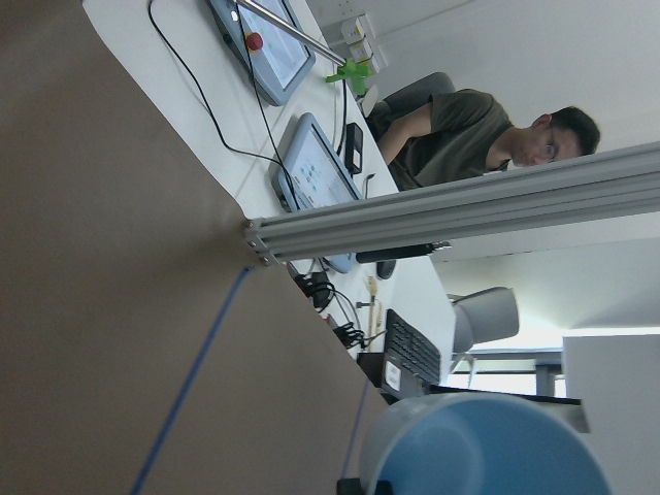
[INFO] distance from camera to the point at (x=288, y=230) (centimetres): 58.7
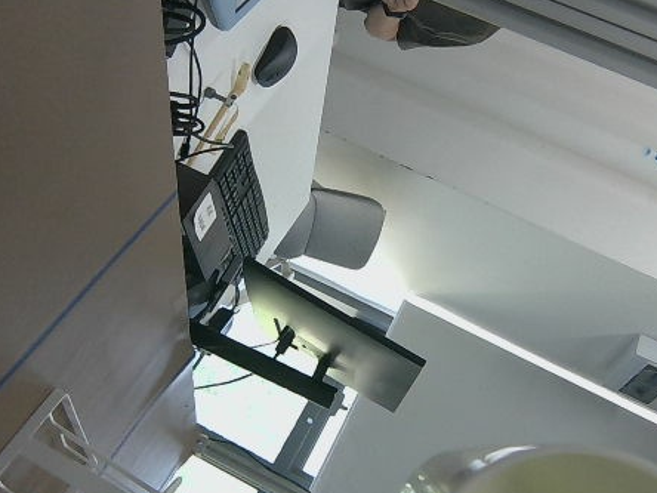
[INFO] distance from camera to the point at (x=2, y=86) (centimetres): 47.0
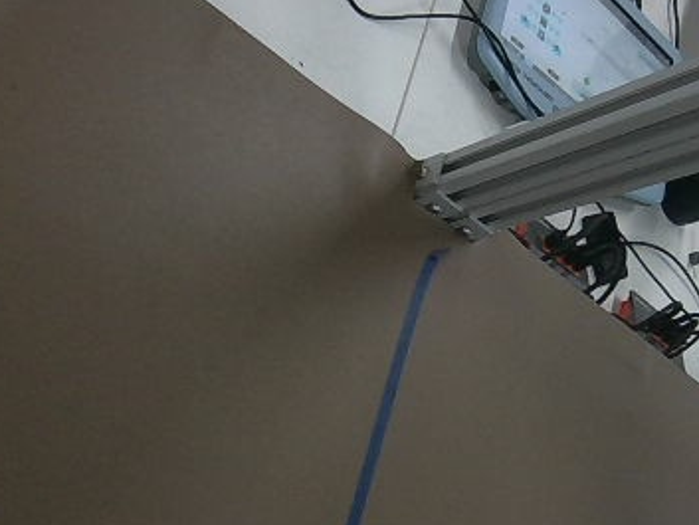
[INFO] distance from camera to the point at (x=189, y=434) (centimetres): 49.7
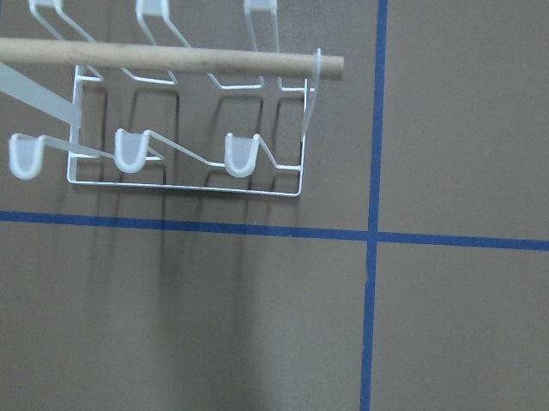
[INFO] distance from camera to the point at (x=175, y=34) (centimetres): 40.3
